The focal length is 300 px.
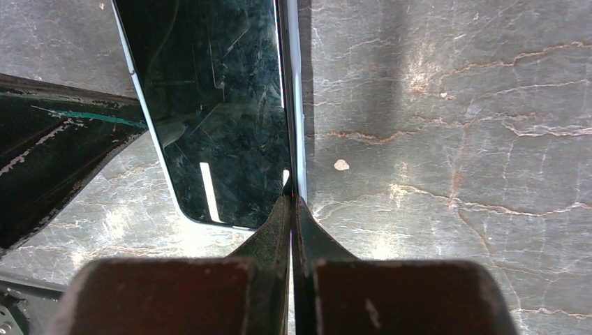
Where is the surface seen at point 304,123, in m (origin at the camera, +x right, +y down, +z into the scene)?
(0.004, -0.021, 0.142)

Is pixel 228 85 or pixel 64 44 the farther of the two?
pixel 64 44

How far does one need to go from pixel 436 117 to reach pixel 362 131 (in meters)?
0.032

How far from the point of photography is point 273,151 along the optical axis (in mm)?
139

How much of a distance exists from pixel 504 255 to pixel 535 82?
0.285 ft

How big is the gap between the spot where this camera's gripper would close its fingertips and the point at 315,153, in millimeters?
28

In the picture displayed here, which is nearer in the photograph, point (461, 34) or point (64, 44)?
point (461, 34)

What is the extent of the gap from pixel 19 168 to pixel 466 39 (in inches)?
6.89

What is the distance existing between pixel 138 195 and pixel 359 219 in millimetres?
138

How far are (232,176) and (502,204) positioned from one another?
0.425 feet

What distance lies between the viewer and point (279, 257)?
0.078 meters

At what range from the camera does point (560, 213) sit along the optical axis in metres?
0.136

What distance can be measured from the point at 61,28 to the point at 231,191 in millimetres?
118

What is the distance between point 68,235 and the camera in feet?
0.748

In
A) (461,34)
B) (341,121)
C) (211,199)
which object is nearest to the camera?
(461,34)

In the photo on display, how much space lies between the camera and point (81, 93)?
0.125 metres

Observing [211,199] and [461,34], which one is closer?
[461,34]

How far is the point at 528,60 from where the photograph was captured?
0.113m

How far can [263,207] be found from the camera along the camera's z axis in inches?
6.15

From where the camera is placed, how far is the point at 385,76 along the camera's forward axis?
0.126m

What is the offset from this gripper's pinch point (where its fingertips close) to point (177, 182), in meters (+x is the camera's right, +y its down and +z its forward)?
(-0.061, -0.010, 0.011)

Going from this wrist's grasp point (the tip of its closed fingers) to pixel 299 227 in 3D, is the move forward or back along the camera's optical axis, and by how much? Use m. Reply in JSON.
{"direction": "back", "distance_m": 0.047}

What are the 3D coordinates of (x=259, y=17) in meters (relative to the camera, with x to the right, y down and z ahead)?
(-0.014, -0.060, 0.119)

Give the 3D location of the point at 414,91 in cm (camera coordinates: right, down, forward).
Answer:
(5.0, -3.3, 12.6)

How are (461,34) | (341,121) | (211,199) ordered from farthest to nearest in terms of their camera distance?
(211,199), (341,121), (461,34)

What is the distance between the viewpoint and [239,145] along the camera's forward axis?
141 millimetres

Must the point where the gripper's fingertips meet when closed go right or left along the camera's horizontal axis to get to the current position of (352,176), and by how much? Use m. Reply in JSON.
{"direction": "right", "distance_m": 0.031}
